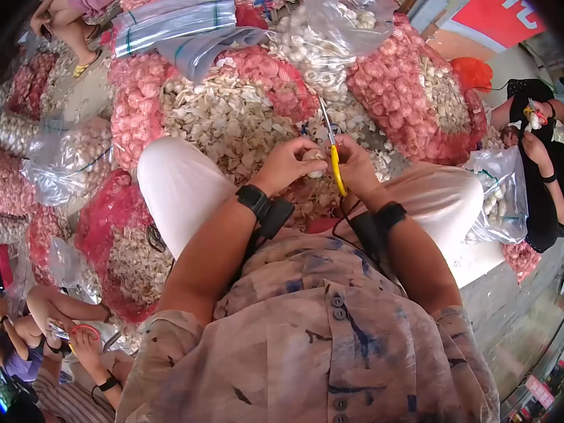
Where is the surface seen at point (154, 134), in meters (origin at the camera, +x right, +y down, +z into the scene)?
(-0.374, -0.233, 0.534)

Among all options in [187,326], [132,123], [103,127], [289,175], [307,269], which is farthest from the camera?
[103,127]

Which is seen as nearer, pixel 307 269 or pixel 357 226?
pixel 307 269

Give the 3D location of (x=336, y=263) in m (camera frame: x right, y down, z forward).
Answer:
(0.072, 0.068, 0.277)

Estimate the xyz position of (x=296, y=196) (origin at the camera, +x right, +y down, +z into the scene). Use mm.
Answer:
(44, -45, 644)

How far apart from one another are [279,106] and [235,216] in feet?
1.504

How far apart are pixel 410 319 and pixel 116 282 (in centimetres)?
111.2

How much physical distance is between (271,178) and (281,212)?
6.0 centimetres

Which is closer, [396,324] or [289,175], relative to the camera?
[396,324]

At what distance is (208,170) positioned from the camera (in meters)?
0.370

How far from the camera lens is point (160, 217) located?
34.0 centimetres

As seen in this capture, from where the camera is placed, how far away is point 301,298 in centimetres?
19.5

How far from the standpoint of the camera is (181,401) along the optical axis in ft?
0.344

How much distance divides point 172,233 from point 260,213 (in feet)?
0.522

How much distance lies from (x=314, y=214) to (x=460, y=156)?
0.732 metres

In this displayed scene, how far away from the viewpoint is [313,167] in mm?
385

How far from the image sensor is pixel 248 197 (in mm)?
344

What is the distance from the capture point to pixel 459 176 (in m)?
0.320

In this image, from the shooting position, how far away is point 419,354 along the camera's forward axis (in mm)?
129

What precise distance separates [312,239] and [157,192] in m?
0.276

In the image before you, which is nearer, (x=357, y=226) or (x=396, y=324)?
(x=396, y=324)

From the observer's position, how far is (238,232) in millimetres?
334

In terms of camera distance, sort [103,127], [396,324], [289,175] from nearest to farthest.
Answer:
[396,324], [289,175], [103,127]
